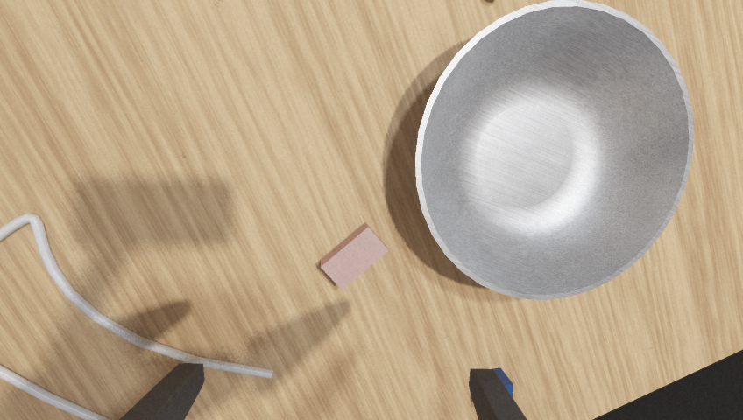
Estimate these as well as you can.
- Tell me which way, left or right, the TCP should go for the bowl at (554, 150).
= right
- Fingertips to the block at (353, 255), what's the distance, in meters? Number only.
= 0.104
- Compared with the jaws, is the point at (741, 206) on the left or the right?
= right
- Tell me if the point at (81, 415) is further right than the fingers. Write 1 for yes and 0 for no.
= 0
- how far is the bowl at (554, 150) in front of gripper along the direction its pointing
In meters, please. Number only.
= 0.133
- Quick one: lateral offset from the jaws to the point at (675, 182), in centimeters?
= 18.2 to the right
